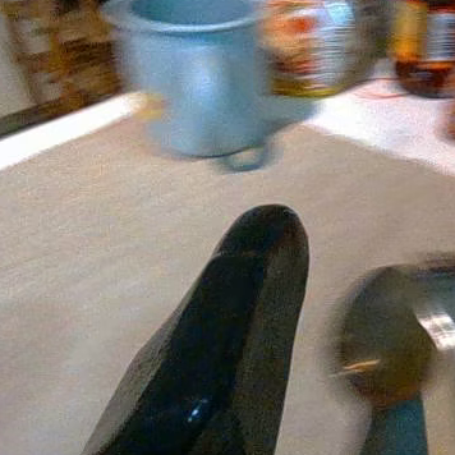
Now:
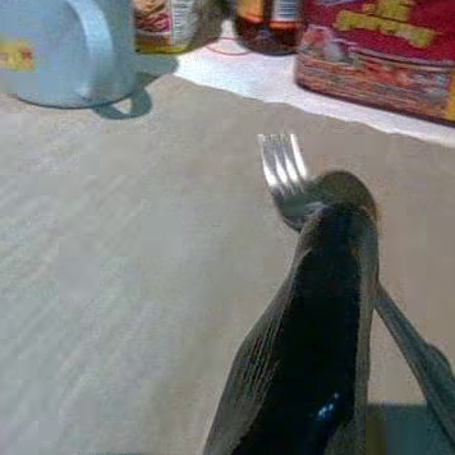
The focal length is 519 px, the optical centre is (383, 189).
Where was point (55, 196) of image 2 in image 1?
[139, 258]
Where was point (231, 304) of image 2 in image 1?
hidden
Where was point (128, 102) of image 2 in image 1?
[249, 153]
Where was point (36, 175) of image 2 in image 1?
[132, 232]
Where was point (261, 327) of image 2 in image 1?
on the gripper
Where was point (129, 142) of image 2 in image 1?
[237, 198]
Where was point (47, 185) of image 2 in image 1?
[137, 245]
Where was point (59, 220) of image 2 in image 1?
[129, 289]
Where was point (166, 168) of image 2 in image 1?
hidden
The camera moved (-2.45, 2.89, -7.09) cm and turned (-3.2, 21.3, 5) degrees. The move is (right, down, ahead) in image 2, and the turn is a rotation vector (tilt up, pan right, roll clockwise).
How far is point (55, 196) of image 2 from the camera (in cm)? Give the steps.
Match in image 1: (139, 258)
Lens distortion: small
Corrected for the turn = (139, 258) rotated by (3.2, -21.3, -5) degrees = (-150, 282)
Shift in x = -150 - 55 = -205 px
Pixels from centre = -150 - 383 = -533 px
Depth = (focal length * move right - pixels from centre * move ahead) / shift = (519 * (-2.45) - (-533) * (-7.09)) / (-205) = (-1271.55 - 3778.97) / (-205) = -5050.52 / (-205) = 24.6 cm
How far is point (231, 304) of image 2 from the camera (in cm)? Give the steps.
Match in image 1: hidden, so can't triangulate
Depth by eye: about 21.3 cm
